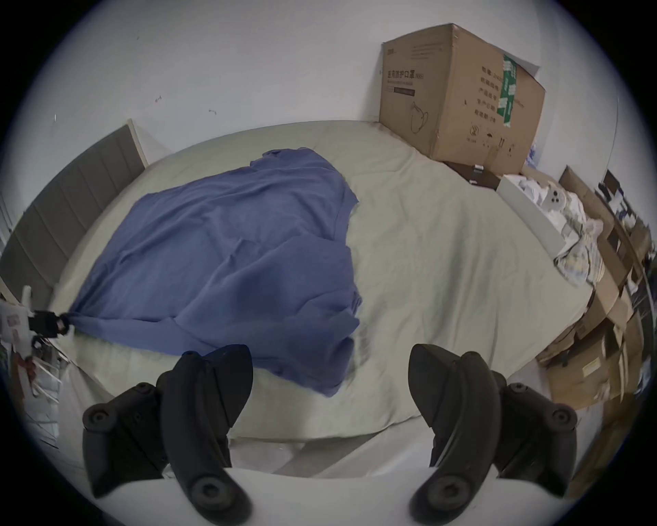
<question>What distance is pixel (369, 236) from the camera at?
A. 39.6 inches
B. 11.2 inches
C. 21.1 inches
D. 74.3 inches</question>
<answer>B</answer>
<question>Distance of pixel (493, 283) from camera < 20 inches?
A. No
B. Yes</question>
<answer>B</answer>
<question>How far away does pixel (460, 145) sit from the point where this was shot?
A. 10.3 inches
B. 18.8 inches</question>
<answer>B</answer>
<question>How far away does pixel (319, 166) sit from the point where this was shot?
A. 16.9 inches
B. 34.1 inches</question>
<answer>A</answer>
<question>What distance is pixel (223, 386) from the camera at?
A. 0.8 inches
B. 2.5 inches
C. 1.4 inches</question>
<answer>B</answer>
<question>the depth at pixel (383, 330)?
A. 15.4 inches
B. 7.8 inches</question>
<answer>B</answer>
